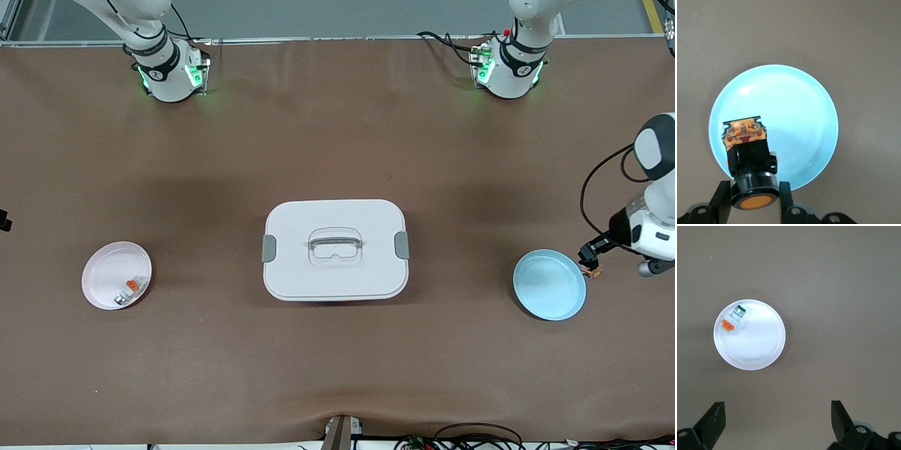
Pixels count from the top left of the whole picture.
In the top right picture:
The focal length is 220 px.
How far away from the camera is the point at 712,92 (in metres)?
0.312

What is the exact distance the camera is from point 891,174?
366 mm

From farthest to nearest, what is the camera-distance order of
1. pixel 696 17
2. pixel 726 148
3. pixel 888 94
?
pixel 888 94, pixel 696 17, pixel 726 148

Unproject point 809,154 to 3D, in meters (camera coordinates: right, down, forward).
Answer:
(0.030, 0.064, 0.334)

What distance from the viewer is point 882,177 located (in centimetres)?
36.3

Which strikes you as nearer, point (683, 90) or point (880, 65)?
point (683, 90)

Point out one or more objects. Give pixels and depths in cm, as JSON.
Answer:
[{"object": "orange switch", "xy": [749, 163], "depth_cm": 14.9}]

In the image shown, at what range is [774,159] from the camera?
0.155 m

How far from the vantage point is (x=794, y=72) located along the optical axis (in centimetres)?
31.6

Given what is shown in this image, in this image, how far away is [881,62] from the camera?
0.352 meters

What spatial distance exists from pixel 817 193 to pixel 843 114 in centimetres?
13.1

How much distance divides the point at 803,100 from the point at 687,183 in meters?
0.212

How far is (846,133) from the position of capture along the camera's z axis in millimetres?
349

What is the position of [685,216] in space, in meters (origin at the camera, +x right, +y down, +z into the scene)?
(-0.056, 0.057, 0.113)

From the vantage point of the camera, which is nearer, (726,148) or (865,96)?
(726,148)

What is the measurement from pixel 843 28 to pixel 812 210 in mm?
284

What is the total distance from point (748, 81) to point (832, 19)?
0.510 feet

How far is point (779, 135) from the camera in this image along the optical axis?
1.072ft
